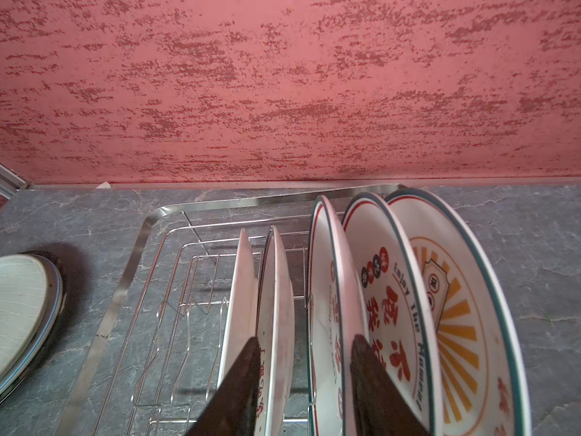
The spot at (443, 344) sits 15.8cm from the camera.
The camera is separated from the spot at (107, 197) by 49.4cm.
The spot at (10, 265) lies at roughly 38.7cm from the camera.
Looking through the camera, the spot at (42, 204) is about 51.4cm away.
